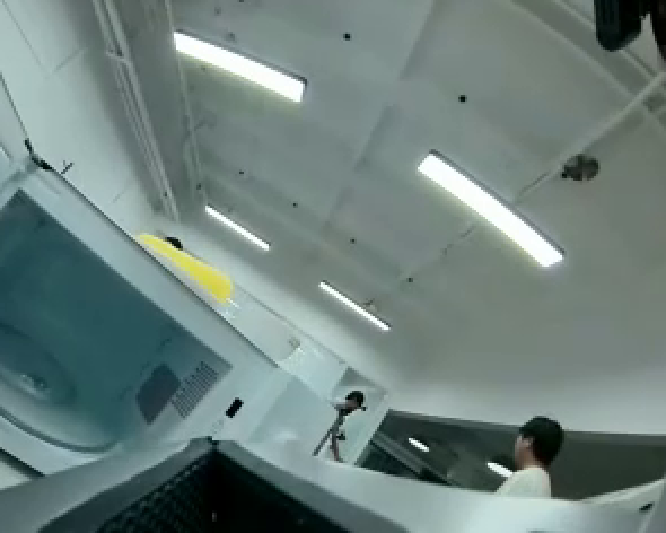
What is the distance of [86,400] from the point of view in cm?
36.6

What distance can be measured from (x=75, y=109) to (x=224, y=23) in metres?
1.793

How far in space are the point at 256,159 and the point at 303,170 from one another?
2.222 feet

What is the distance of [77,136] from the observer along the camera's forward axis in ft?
9.418

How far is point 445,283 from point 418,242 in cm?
69.3

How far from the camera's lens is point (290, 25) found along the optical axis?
8.558 ft

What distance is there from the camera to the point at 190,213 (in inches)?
206.87

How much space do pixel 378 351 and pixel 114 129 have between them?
514.9cm

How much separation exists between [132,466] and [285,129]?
3902mm

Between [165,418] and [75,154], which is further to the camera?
[75,154]

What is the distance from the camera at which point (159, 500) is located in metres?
0.066

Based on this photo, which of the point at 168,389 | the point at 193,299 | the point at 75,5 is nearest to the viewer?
the point at 193,299

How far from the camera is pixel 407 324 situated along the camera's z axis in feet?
17.972

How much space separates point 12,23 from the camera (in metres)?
1.528

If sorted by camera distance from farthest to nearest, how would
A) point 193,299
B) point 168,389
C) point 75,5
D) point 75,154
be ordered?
point 75,154
point 75,5
point 168,389
point 193,299

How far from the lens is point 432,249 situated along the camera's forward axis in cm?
407.8

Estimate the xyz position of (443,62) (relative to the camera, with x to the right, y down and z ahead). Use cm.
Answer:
(92.1, -152.2, 248.3)

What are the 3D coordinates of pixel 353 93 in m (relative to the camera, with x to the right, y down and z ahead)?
(0.249, -1.553, 2.999)

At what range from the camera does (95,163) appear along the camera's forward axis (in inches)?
132.43

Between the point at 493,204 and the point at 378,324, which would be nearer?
the point at 493,204

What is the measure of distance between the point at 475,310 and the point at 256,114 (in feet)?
11.669

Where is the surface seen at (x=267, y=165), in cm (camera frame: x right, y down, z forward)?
(-79.1, -129.7, 422.9)

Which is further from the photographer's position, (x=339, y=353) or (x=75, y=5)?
(x=339, y=353)
